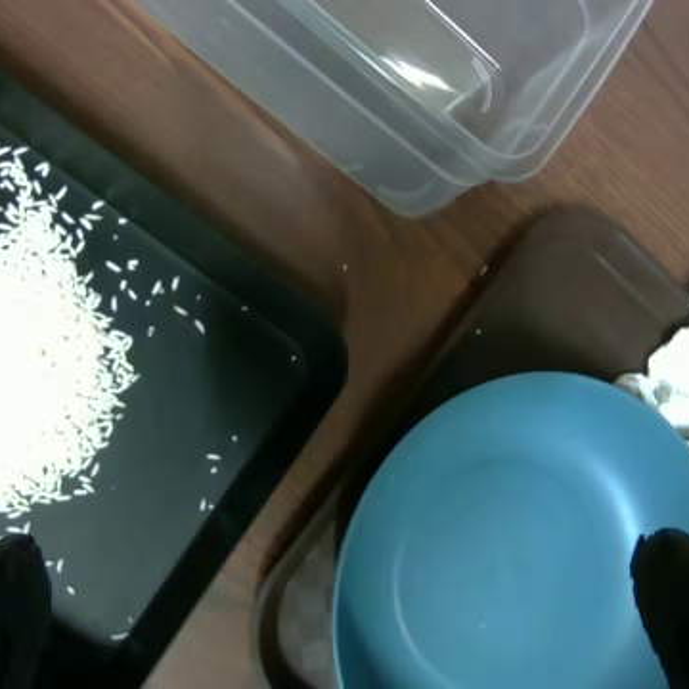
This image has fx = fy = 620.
Operator: To bring the wide blue bowl at (521, 488) to the black tray at (245, 381), should the robot move it toward the left or the right side of the image?
1: left
2: right
Robot: 1
Operator: Assuming the black tray at (245, 381) stays put, should the wide blue bowl at (521, 488) be carried down or up in the picture to reach it?
1: down
2: up
Robot: 2
